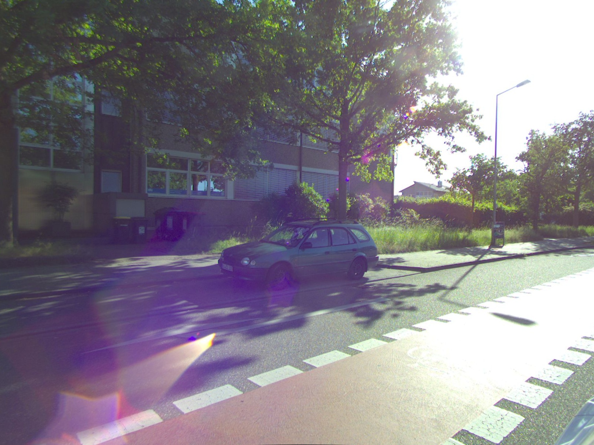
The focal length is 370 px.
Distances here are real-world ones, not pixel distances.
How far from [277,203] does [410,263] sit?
8.74 m

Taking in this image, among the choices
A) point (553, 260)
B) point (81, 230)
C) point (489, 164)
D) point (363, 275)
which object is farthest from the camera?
point (489, 164)

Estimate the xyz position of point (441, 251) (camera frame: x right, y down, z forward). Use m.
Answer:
(5.98, 1.15, 15.18)

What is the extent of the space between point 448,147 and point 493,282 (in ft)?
28.6

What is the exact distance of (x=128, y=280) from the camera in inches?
307

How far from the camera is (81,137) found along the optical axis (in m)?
17.1

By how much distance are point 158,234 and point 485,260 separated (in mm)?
15511

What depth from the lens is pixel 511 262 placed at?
509 inches

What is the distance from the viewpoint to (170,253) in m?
11.9

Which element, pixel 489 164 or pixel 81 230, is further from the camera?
pixel 489 164

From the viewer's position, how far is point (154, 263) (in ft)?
32.4

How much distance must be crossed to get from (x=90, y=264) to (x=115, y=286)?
225 cm

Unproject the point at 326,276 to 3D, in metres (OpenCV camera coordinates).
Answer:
(0.77, 1.32, 9.41)

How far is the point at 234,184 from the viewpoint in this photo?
22.2m

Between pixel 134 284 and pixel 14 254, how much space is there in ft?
11.6

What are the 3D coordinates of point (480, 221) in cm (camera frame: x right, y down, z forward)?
(1467, -4, 2914)

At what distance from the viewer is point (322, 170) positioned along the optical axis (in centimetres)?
2662

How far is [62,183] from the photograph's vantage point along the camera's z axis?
47.9 ft

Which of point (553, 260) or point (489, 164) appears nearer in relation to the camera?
point (553, 260)

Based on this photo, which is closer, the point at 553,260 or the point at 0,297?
the point at 0,297

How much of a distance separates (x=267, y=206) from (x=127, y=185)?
7.16 meters

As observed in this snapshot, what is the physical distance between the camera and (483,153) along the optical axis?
23468 mm

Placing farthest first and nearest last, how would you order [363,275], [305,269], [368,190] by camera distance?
[368,190]
[363,275]
[305,269]
